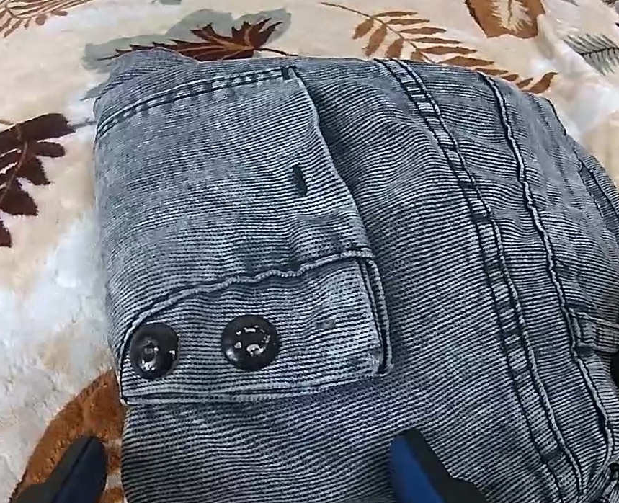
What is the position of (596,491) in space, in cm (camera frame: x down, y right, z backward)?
(6.9, 9.6, -10.4)

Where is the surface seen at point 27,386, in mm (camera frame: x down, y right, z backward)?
(47, -103, -133)

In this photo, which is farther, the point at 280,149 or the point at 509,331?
the point at 280,149

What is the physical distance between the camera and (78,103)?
0.231 m

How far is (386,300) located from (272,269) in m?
0.033

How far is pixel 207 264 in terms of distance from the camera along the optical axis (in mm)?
121

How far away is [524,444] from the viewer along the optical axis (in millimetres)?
107

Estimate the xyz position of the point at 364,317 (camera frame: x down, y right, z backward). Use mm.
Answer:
(17, 15, -116)

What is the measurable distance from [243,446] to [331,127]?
0.350 feet

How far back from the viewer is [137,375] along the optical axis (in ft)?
0.341

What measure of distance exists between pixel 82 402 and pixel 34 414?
0.064 feet

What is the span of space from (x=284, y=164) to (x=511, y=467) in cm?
11.3

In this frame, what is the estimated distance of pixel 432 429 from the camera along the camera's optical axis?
0.108 metres

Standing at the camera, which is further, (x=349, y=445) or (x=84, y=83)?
(x=84, y=83)

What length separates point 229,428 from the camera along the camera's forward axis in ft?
0.333

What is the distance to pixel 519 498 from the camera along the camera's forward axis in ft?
0.325

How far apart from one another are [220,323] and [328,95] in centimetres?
9.5

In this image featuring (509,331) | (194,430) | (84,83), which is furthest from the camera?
(84,83)

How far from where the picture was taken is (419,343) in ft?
0.386

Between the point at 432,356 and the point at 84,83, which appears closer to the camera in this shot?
the point at 432,356

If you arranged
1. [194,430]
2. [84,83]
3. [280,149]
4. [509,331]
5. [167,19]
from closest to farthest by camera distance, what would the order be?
[194,430] < [509,331] < [280,149] < [84,83] < [167,19]

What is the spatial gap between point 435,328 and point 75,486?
0.101 m

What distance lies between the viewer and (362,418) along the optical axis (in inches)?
4.23
